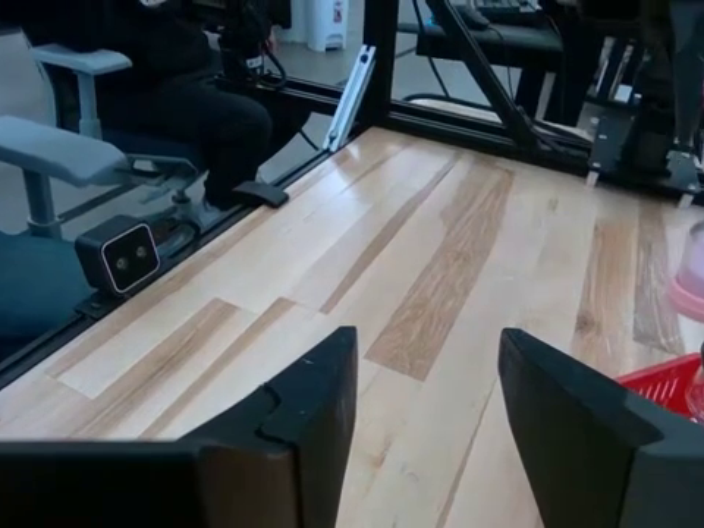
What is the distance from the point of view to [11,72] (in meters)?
2.316

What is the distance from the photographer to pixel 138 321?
35.8 cm

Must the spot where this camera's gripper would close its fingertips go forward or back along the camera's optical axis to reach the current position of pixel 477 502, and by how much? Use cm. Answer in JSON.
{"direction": "forward", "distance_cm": 14.6}

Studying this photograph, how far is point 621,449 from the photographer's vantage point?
0.190 ft

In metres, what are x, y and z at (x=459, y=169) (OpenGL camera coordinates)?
(0.136, 0.119, -0.590)

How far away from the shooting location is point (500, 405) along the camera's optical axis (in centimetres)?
30.6

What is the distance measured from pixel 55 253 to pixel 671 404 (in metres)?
0.833

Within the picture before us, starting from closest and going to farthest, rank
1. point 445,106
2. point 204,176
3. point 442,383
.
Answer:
point 442,383 → point 445,106 → point 204,176

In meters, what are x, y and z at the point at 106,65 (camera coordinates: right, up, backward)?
(-0.531, 0.432, -1.067)

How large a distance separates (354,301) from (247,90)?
20.53 inches

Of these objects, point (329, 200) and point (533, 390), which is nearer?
point (533, 390)

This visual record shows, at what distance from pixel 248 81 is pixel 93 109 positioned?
2.022 feet

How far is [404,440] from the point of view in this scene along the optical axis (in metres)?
0.284

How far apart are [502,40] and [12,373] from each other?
989 millimetres

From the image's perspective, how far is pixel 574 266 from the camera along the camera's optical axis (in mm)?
433

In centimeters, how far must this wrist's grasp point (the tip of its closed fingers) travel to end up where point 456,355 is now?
24.3

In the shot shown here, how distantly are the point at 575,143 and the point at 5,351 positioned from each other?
2.803ft

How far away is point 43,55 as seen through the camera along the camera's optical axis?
1.115m

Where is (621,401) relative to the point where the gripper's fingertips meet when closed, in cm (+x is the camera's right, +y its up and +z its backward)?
(2.2, -0.2, 4.1)

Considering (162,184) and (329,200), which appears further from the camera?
(162,184)

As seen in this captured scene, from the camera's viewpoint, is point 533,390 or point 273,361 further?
point 273,361

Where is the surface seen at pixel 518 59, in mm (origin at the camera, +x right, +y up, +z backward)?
(352, 432, -981)

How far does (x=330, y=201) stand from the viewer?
1.679 ft

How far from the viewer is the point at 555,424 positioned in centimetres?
7.6

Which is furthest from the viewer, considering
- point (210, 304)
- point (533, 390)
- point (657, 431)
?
point (210, 304)

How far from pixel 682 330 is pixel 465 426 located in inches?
8.50

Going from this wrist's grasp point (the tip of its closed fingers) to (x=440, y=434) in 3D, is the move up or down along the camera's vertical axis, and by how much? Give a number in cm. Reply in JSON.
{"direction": "down", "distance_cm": 8.5}
